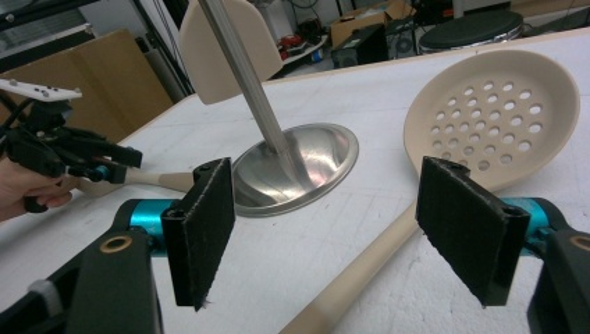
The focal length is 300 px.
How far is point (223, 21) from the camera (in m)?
0.226
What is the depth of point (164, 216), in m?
0.068
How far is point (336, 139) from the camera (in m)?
0.294
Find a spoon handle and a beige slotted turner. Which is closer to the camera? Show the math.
Spoon handle: at (316, 319), depth ≈ 14.4 cm
Beige slotted turner: at (493, 117), depth ≈ 20.1 cm
Comparison: 14.4 < 20.1
Answer: spoon handle
